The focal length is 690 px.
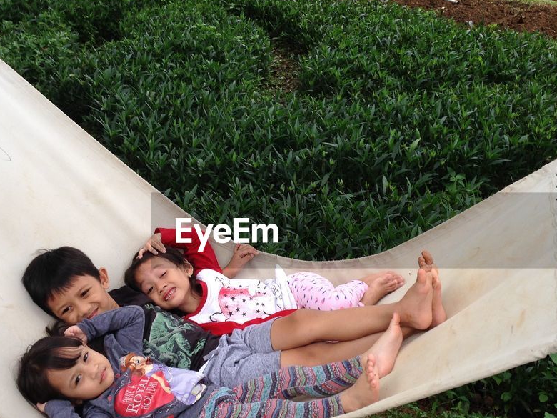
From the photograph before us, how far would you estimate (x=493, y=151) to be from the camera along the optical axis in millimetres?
3338

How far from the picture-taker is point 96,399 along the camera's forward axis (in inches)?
71.7

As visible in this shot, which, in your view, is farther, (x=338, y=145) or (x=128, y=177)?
(x=338, y=145)

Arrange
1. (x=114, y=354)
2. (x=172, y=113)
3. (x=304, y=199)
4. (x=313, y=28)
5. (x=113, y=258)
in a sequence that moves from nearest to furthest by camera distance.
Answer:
(x=114, y=354)
(x=113, y=258)
(x=304, y=199)
(x=172, y=113)
(x=313, y=28)

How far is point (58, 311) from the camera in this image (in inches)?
80.5

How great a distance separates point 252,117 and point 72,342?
202cm

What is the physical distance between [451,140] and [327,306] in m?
1.52

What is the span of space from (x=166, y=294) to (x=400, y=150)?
1557mm

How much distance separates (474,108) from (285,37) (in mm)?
2380

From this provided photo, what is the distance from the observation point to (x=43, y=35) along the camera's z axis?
4954 millimetres

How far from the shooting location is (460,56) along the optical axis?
4.51 meters

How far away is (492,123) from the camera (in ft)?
11.6

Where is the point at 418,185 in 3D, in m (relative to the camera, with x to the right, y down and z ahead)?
(0.65, -0.11, 3.20)

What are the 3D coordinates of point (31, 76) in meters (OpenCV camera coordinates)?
(-1.55, -0.83, 4.37)

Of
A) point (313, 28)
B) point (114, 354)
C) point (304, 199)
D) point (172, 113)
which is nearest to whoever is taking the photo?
point (114, 354)

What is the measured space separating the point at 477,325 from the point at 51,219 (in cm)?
141

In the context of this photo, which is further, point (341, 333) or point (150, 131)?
point (150, 131)

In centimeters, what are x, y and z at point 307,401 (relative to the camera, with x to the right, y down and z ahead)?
(7, 50, 176)

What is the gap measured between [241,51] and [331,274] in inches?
104

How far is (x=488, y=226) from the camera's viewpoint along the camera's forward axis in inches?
86.6

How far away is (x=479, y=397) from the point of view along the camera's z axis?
2.30 m

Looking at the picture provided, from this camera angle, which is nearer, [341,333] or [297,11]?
[341,333]

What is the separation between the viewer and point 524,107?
378cm
